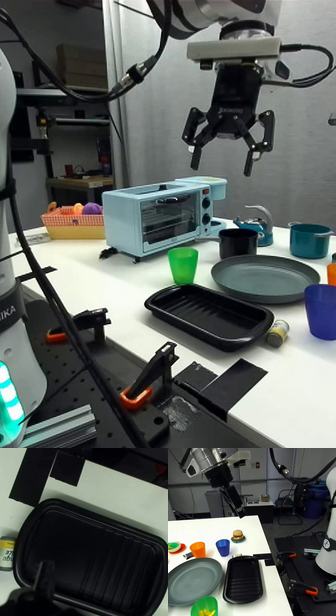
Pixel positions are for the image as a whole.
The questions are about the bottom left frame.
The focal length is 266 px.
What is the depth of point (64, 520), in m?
0.458
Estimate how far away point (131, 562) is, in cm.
46.5
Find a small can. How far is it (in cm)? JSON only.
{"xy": [6, 553], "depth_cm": 42.9}
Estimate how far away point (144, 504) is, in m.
0.472
